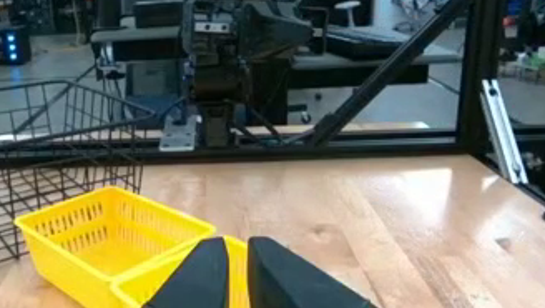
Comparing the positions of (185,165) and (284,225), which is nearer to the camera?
(284,225)

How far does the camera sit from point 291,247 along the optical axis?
524mm

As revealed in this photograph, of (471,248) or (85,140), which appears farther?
(85,140)

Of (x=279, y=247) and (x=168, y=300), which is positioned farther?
(x=279, y=247)

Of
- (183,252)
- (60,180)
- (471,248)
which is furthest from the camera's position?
(60,180)

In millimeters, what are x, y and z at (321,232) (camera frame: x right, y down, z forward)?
(47, 79, 557)

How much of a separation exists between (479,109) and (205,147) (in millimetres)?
372

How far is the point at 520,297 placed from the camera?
0.46 m

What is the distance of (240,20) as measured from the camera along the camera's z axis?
0.58 meters

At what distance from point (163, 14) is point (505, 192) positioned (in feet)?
2.53

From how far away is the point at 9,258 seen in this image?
485mm

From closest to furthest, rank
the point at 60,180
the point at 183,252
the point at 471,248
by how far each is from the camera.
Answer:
the point at 183,252 < the point at 471,248 < the point at 60,180

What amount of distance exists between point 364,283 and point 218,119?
36.3 centimetres

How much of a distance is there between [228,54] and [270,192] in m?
0.19

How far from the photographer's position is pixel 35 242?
0.41 m

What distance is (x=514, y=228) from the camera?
0.57m

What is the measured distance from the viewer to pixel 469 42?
2.497ft

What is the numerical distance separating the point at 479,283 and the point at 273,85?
67.3cm

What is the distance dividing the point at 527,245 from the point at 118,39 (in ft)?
2.77

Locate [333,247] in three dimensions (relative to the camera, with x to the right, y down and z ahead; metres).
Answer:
(0.055, 0.089, 0.527)

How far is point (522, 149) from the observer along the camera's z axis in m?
0.81

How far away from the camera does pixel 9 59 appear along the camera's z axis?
15.413 ft

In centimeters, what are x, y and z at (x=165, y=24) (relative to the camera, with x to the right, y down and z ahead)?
(-23.4, -28.1, 114.6)
